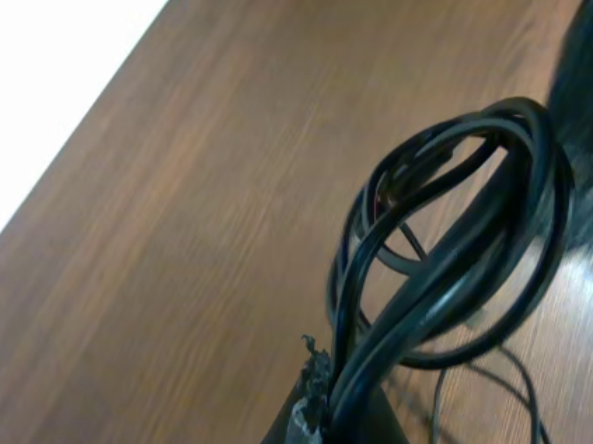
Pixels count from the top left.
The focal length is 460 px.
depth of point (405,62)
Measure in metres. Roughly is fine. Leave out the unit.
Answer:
0.46
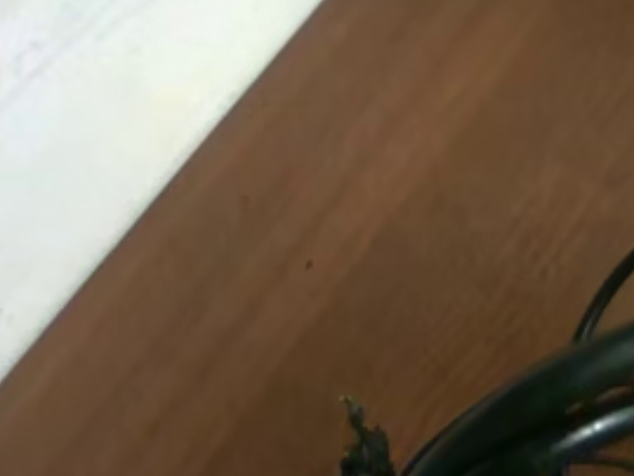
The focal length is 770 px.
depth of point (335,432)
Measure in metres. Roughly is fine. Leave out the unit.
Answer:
0.40
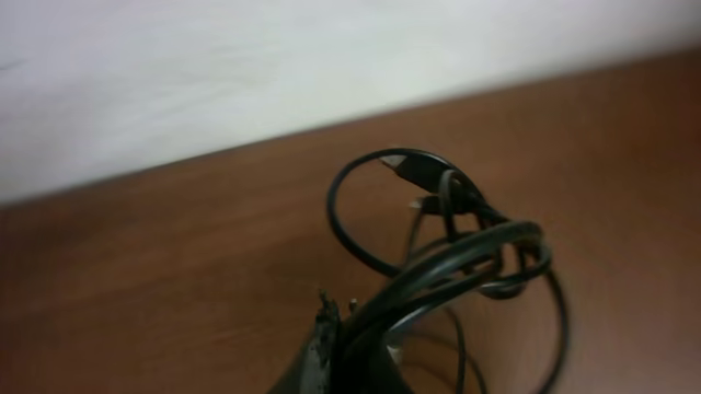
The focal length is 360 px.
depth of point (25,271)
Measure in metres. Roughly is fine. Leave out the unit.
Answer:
0.39
